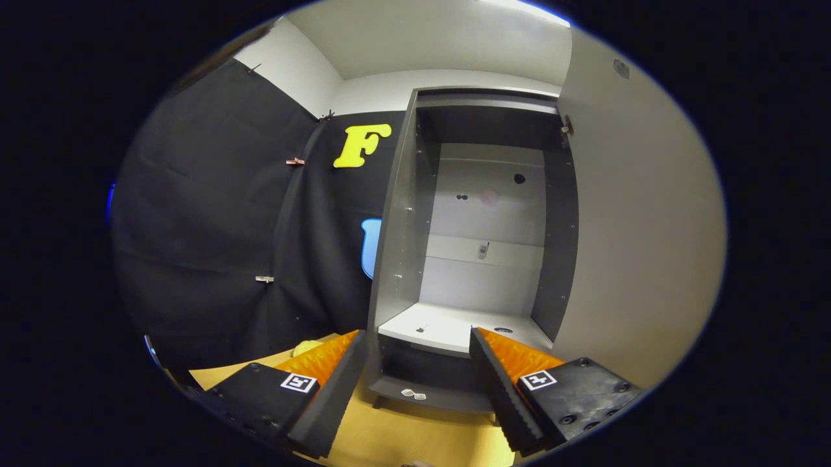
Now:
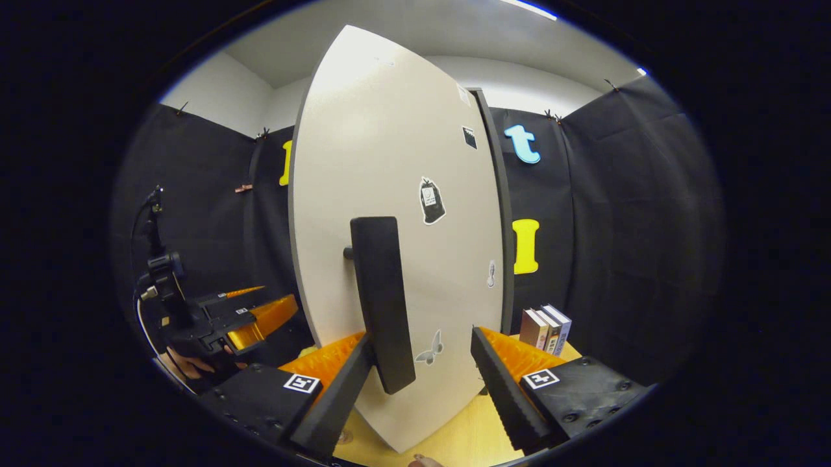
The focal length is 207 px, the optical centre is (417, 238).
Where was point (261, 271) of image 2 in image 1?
[287, 246]
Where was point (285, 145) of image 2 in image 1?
[349, 130]
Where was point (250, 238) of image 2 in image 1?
[286, 213]
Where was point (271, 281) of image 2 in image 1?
[294, 258]
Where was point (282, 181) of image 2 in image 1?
[338, 163]
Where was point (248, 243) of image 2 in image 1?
[283, 218]
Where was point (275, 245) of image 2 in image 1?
[311, 226]
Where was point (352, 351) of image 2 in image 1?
on the gripper
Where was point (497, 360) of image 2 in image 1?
on the gripper
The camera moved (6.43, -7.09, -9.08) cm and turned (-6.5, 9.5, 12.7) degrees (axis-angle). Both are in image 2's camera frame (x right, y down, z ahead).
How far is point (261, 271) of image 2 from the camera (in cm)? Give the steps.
In image 1: (287, 246)
Lens distortion: too large to triangulate
Estimated depth ≈ 85.8 cm
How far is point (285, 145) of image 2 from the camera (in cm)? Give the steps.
In image 1: (349, 130)
Lens distortion: too large to triangulate
Estimated depth ≈ 88.7 cm
